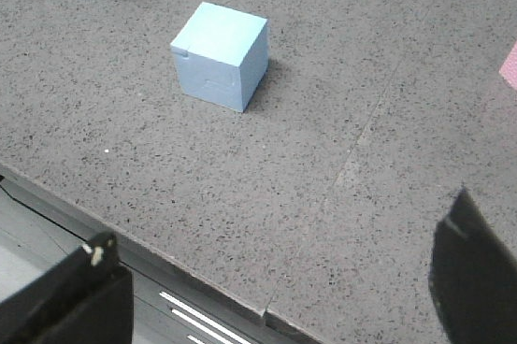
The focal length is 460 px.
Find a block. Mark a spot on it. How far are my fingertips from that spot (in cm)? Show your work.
Where the fingertips would meet: pixel (280, 262), depth ≈ 11.7 cm
Block: pixel (220, 52), depth ≈ 36.4 cm
Forward = object depth - fingertip depth = 36.4 - 11.7 = 24.7 cm
Right of the fingertips ≈ -4.1 cm
Down from the fingertips ≈ -9.8 cm
Straight-line distance = √(forward² + right² + down²) = √(24.7² + (-4.1)² + (-9.8)²) = 26.9 cm
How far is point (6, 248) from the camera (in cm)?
115.2
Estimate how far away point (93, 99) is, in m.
0.41
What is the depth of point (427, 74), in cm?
43.2
